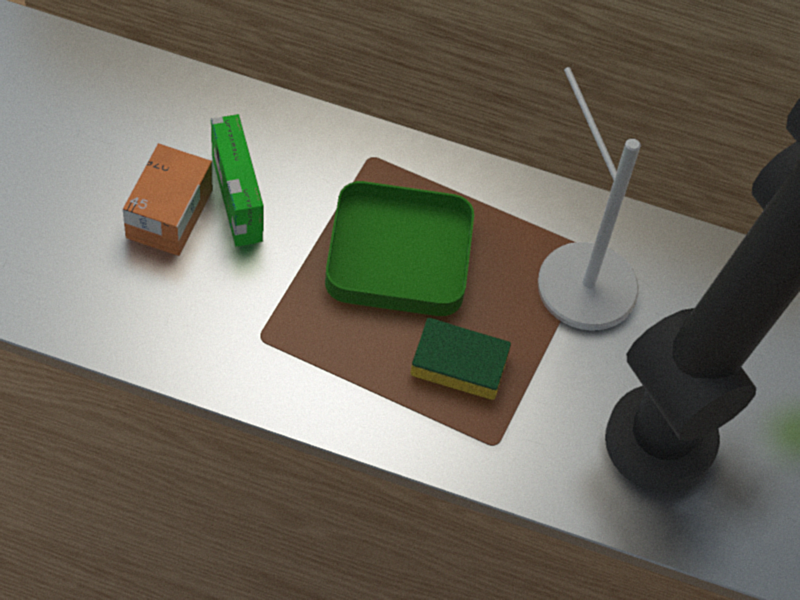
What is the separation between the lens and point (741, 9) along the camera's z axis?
239.1 centimetres

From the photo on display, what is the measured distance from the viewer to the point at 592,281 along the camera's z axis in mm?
2261

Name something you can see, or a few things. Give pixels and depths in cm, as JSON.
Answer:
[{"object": "sponge", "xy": [460, 358], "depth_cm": 218.2}, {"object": "box", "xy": [168, 199], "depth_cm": 223.5}]

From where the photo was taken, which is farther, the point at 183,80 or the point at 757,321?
the point at 183,80

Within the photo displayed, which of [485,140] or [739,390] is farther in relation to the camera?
[485,140]

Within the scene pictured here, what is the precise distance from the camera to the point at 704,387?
77.17 inches

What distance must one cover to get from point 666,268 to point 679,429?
0.393 m

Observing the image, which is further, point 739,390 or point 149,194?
point 149,194

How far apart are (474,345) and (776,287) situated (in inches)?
18.86

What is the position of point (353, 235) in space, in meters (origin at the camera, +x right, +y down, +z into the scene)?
(-0.063, -0.087, 2.304)

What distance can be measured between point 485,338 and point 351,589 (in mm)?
689

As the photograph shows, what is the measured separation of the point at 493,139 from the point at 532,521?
88.3 cm

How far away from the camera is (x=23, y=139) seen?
2354 mm

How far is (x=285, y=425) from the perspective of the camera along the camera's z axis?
2151 mm

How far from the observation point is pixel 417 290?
2265 mm

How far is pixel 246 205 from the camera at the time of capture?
2220mm

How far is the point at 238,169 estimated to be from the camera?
2250 mm

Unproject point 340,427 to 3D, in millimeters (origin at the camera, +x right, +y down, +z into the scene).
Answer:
(-75, 161, 2155)
